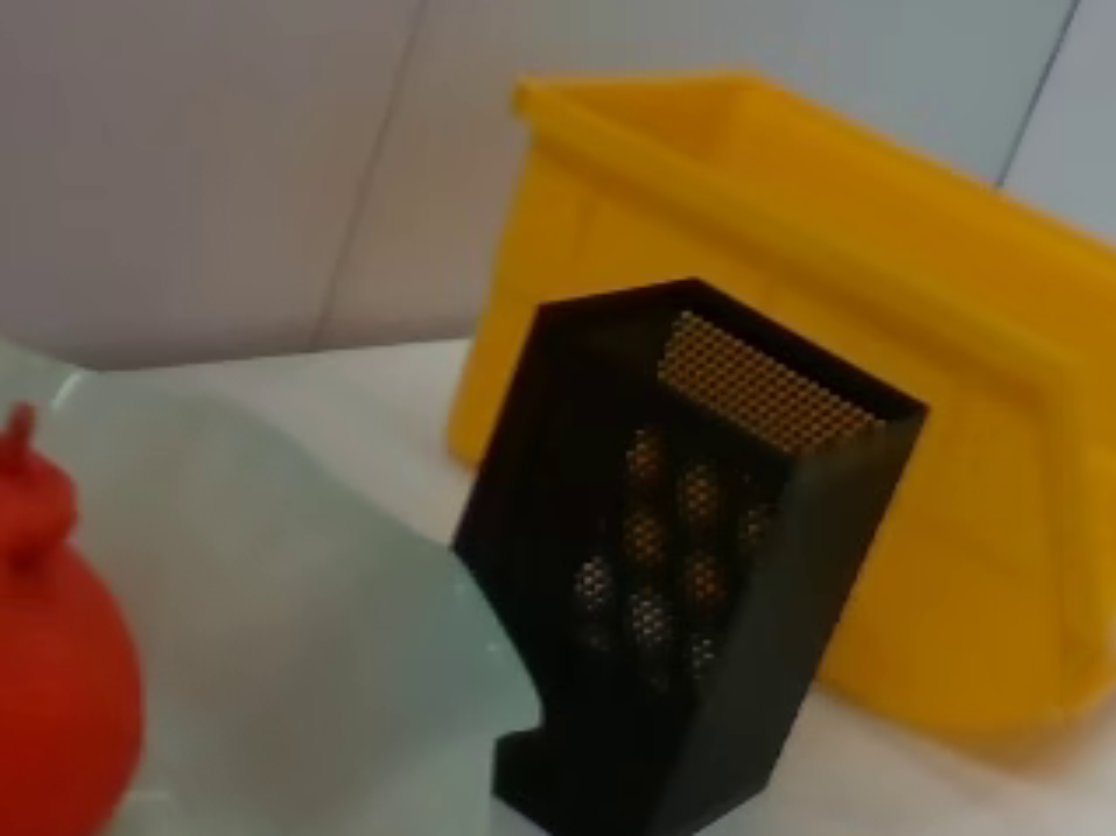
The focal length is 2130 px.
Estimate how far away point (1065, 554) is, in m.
0.549
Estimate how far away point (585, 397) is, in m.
0.466
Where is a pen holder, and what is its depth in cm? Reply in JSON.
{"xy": [676, 564], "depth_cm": 46.0}
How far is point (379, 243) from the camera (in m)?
0.710
